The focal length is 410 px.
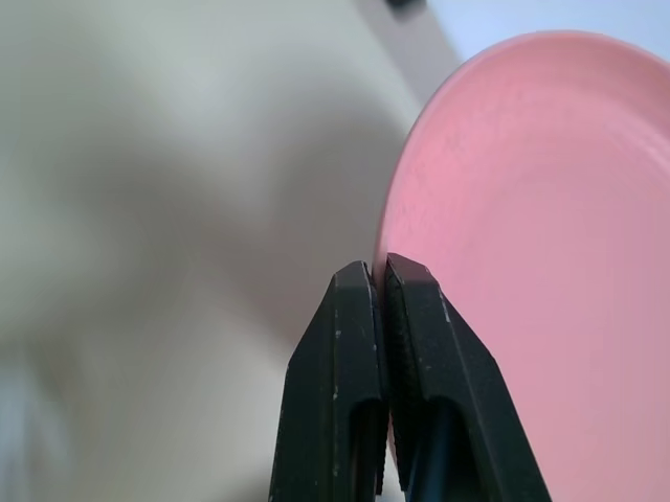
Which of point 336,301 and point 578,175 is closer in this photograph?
point 336,301

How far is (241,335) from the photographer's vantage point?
0.573ft

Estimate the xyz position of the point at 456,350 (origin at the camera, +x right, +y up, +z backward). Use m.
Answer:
(0.020, -0.016, -0.066)

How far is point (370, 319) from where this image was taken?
7.0 cm

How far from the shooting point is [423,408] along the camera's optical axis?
6.1 cm

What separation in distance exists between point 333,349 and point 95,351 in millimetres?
107

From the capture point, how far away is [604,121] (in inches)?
6.55

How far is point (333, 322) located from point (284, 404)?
0.051 ft

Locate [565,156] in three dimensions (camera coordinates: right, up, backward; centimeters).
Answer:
(9.3, 3.7, -16.1)

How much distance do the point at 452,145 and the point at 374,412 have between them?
0.318 ft

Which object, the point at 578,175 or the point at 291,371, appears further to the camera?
the point at 578,175

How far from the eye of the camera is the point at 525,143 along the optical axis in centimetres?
15.1

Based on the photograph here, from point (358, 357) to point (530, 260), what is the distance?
0.102 meters

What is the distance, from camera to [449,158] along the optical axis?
0.430 ft

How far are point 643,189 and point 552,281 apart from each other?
74 mm

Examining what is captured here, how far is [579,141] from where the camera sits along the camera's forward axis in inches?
6.44

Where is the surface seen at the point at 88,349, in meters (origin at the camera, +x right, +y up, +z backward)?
(-0.079, -0.033, -0.135)

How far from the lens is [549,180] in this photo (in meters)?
0.156

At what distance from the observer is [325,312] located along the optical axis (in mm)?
73

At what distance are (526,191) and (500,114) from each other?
2.9cm
